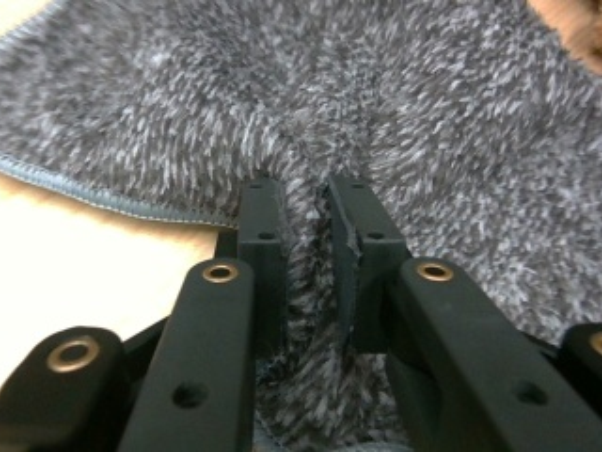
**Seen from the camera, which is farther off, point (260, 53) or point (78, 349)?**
Point (260, 53).

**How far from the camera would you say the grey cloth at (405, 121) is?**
About 5.9 inches.

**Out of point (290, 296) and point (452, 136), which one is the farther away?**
Point (452, 136).

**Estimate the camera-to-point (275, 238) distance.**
About 3.3 inches.

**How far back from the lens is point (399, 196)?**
About 5.3 inches.

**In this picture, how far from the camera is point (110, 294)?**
About 4.5 inches.

